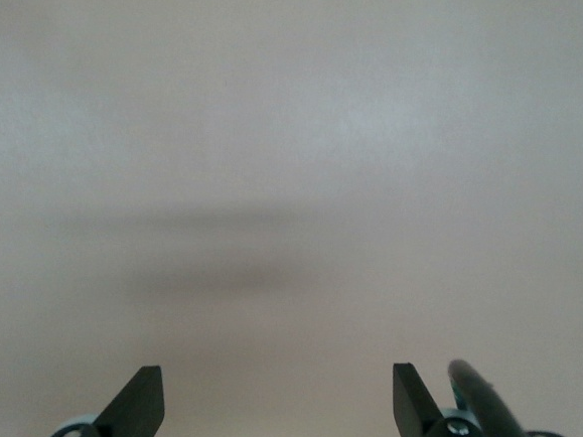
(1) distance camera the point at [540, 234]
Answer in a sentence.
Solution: Measured from the camera, the point at [540, 234] is 57.6 cm away.
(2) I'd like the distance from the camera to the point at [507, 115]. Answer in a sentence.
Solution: Seen from the camera, the point at [507, 115] lies at a depth of 55.7 cm.
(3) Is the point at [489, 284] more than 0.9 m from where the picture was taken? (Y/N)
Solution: N
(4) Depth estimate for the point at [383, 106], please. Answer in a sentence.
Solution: Seen from the camera, the point at [383, 106] lies at a depth of 56.3 cm.
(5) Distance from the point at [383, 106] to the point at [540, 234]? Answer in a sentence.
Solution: Measured point to point, the point at [540, 234] and the point at [383, 106] are 30.9 cm apart.
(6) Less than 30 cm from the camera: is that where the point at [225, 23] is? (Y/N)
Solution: N
